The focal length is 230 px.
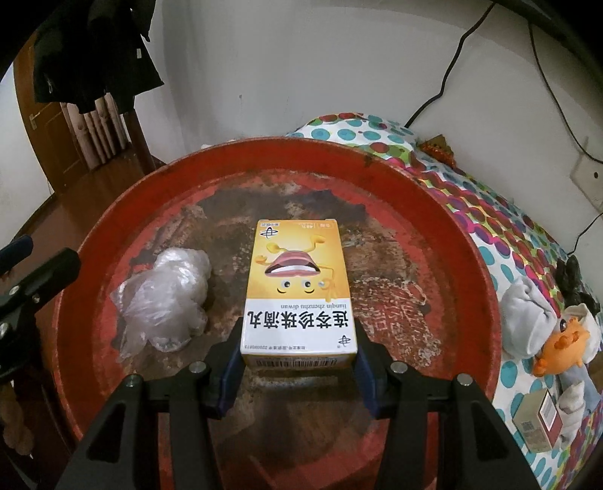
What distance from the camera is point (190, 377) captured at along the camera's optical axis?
64 mm

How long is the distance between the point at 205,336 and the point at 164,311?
33 millimetres

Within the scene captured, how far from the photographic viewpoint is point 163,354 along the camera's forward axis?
0.124 meters

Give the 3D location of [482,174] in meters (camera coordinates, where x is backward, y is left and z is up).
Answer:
(-0.274, -0.305, 0.137)

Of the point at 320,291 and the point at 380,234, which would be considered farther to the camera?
the point at 380,234

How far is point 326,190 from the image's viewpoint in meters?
0.228

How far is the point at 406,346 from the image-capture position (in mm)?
134

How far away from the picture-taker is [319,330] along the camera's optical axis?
0.092 meters

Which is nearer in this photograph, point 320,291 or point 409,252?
point 320,291

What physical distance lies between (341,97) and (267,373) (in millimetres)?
420

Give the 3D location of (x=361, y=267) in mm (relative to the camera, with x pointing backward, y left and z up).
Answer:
(-173, -47, -9)

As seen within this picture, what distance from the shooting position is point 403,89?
263 mm

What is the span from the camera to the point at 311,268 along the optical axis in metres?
0.112

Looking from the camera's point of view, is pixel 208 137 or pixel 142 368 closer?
pixel 142 368

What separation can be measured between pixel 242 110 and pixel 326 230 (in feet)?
1.631

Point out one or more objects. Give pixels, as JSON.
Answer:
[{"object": "worn round red tray", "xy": [463, 241]}, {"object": "small brown box", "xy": [539, 418]}, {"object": "crumpled clear plastic bag", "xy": [162, 301]}, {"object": "plush toy", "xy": [557, 339]}]

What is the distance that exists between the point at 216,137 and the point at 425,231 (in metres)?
0.625

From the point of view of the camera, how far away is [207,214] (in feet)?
0.670
